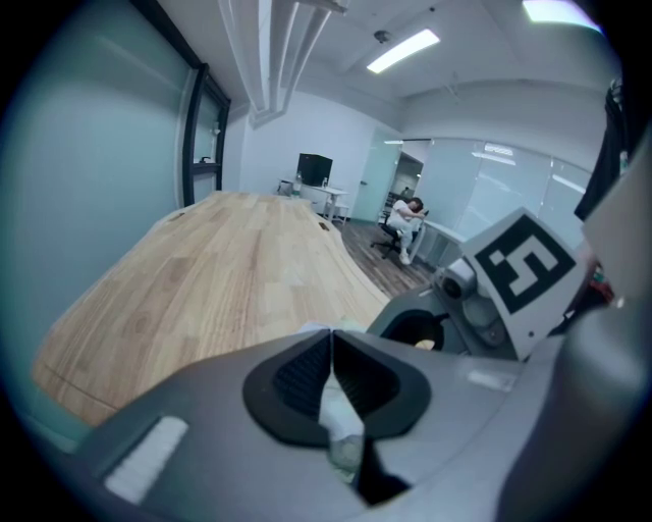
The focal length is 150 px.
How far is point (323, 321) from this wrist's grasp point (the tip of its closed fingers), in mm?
171

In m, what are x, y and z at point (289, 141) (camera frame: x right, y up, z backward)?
(-0.799, 2.400, -2.753)

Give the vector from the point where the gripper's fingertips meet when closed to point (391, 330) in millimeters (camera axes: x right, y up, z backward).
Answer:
(54, -20, -24)

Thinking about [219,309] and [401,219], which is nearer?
[219,309]

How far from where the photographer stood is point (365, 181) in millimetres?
3808

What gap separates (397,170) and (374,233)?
2.15 m

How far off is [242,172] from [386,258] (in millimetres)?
2789

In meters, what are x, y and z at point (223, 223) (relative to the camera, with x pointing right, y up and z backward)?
(-0.415, 0.124, -0.538)

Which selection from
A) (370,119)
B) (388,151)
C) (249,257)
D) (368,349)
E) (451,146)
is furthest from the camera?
(388,151)

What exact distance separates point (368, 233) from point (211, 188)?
327.1 centimetres

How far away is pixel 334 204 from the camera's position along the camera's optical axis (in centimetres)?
267.7

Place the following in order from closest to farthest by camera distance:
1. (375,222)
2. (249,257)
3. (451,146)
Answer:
(249,257)
(451,146)
(375,222)

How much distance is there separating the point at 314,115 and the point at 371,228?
3.11m

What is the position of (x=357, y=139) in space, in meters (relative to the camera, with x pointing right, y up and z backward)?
(0.712, 2.819, -3.180)

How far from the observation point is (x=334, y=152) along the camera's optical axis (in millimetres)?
3184

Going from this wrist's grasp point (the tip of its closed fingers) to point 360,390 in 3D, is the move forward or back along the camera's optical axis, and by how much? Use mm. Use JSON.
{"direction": "back", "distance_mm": 39}

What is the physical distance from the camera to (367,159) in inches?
138.61

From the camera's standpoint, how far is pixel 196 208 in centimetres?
63.3

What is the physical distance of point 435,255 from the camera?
2.71 meters

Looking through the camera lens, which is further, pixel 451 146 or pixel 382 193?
pixel 382 193

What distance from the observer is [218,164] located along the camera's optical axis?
166.2 centimetres

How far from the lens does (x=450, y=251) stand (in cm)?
243.5

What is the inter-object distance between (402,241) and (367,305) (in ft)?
7.83

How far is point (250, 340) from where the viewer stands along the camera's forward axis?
202 mm

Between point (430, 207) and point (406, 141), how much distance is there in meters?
2.20

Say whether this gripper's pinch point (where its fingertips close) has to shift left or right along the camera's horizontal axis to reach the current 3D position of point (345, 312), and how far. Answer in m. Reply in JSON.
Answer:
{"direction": "right", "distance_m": 0.029}

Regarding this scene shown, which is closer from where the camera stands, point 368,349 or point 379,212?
point 368,349
